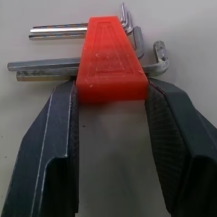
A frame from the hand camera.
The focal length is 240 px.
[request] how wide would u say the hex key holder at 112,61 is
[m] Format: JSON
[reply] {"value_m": 0.02}
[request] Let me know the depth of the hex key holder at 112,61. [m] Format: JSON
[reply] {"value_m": 0.10}
